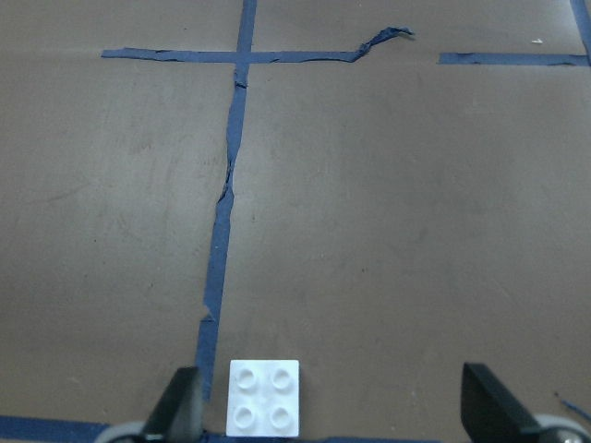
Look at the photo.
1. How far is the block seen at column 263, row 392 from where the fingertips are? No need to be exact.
Around 0.05 m
